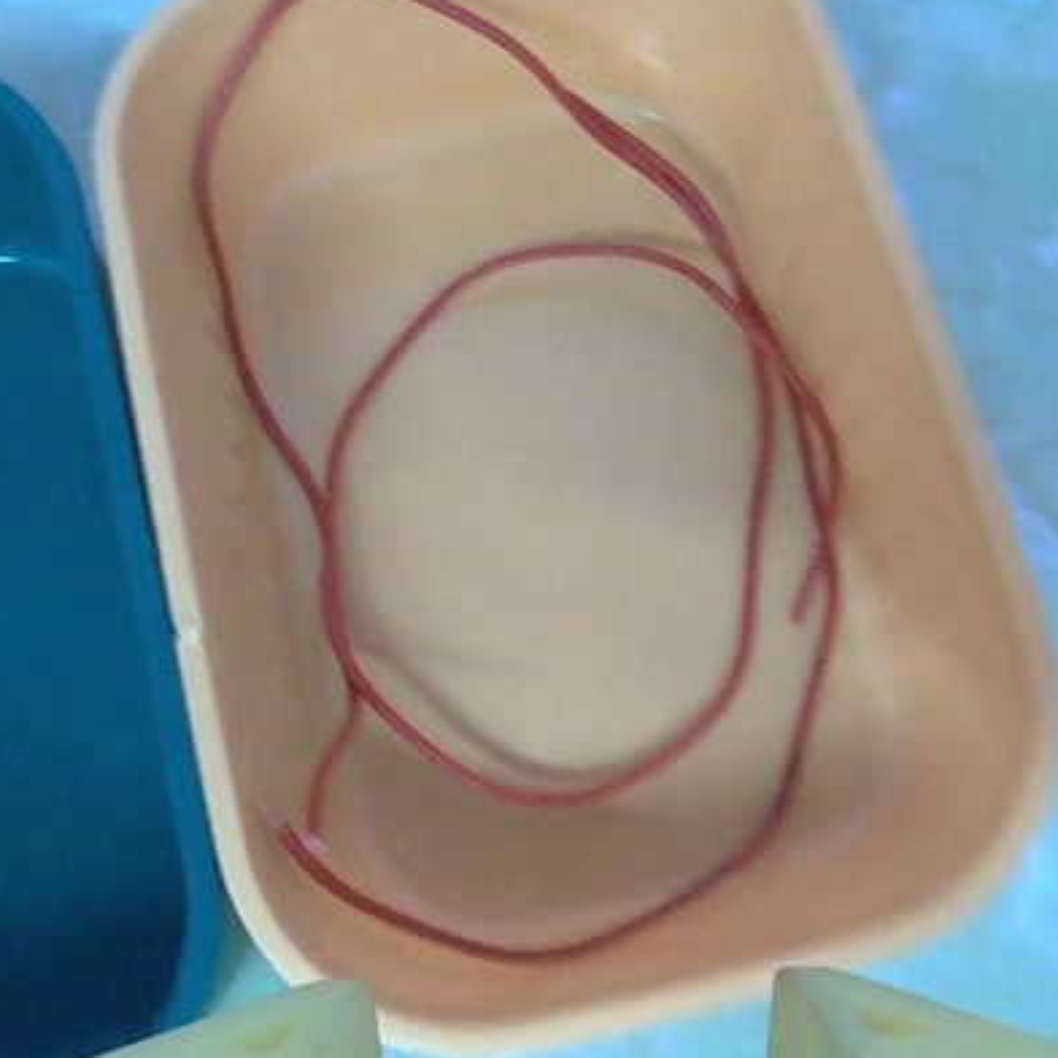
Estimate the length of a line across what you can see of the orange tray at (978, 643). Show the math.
Physical span ≈ 16.3 cm
Edges: (163, 550), (963, 396)
Apparent span = √((963 − 163)² + (550 − 396)²) = 815 px
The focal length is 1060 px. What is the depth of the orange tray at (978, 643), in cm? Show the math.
Distance from the camera = focal length × physical span / apparent span = 1060 × 16.3 / 815 = 21.2 cm
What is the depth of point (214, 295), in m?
0.267
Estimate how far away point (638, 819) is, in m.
0.256
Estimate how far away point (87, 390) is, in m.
0.279
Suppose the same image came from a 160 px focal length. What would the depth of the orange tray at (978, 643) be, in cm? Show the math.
Distance from the camera = focal length × physical span / apparent span = 160 × 16.3 / 815 = 3.2 cm
